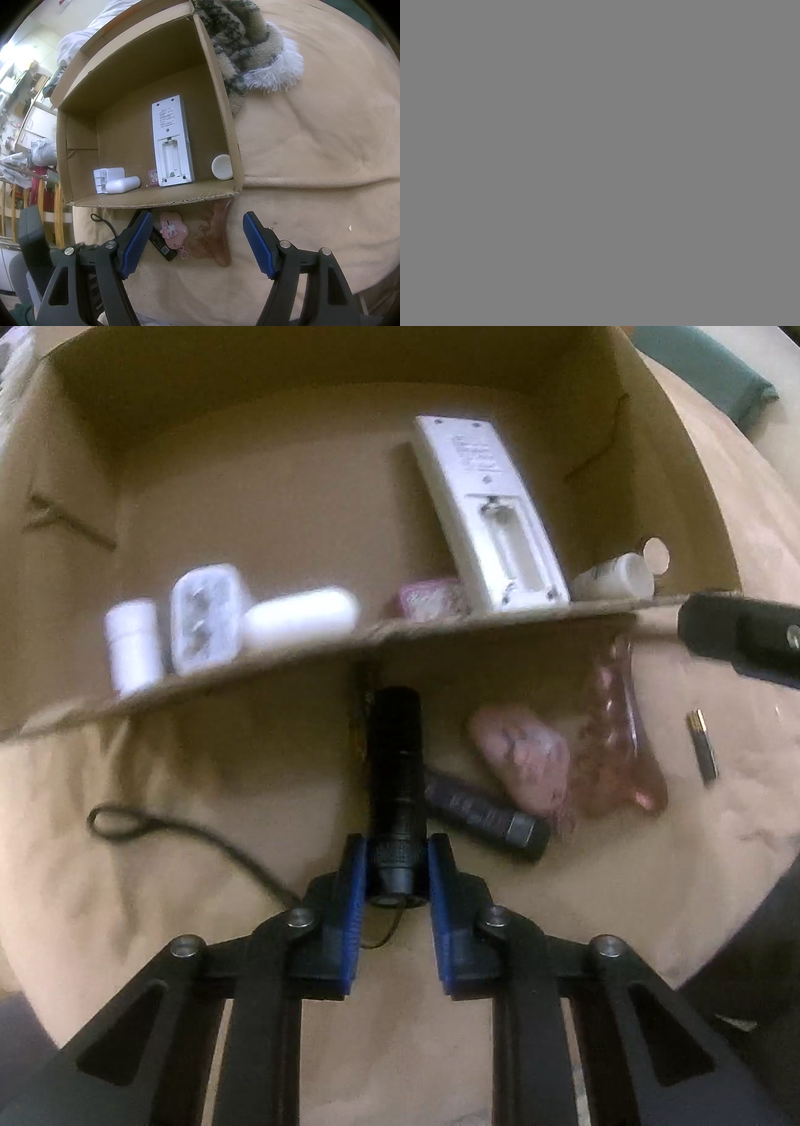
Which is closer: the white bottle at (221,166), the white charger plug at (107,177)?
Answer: white bottle
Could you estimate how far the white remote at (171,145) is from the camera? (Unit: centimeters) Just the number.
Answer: 19.1
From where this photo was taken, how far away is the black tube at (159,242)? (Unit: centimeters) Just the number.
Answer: 19.8
